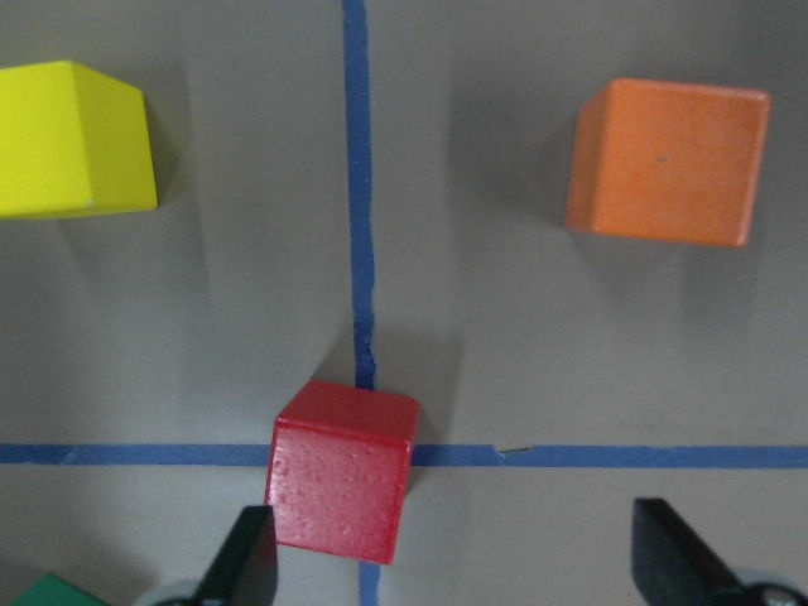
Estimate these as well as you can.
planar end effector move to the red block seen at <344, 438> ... Left: 34 mm and up: 4 mm.
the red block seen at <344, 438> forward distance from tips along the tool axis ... 48 mm.
